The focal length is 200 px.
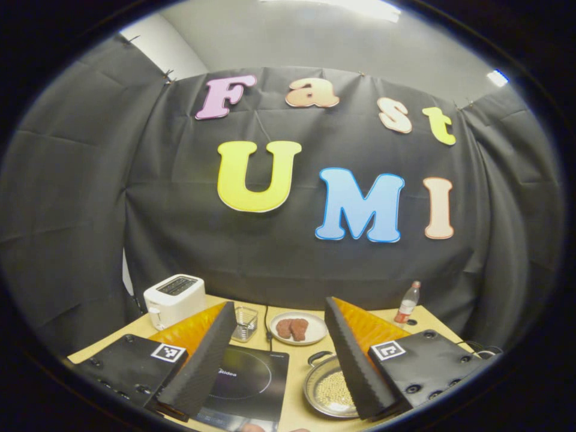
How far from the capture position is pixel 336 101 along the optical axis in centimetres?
82.1

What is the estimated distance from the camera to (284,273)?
2.515 feet

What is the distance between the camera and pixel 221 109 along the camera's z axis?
842 mm

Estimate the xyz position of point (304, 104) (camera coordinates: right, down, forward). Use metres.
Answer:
(0.095, -0.654, 0.831)

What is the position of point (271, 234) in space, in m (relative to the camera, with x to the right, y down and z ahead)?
(-0.066, 0.084, 0.765)

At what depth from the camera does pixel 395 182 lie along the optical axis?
74.5 cm

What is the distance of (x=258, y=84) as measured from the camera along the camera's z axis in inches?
34.28

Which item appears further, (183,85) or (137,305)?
(183,85)

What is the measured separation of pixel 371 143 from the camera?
0.779 metres

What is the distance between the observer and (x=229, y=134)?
81.3 centimetres

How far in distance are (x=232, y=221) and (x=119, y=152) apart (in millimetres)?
756

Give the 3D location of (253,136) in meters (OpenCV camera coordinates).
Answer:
(-0.155, -0.420, 0.811)

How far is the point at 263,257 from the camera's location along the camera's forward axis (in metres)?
0.768

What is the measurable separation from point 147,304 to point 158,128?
1.003 m

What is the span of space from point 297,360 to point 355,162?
879mm

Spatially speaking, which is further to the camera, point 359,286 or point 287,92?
point 287,92

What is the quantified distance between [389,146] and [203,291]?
107.1 cm

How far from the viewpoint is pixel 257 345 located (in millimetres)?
497

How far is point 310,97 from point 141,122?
3.208 feet

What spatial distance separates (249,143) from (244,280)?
695mm
